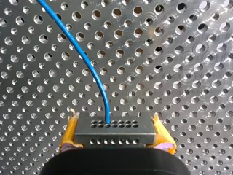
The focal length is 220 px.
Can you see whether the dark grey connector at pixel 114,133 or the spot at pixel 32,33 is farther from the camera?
It would be the spot at pixel 32,33.

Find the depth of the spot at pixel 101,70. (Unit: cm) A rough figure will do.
That's 25 cm.

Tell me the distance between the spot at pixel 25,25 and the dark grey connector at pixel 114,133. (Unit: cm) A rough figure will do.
I'd say 17 cm.

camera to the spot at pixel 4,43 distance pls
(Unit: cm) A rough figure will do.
It's 24 cm away.

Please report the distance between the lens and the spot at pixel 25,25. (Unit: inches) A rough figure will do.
I'd say 9 in.

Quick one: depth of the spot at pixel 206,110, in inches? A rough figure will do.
Roughly 10 in from the viewpoint.

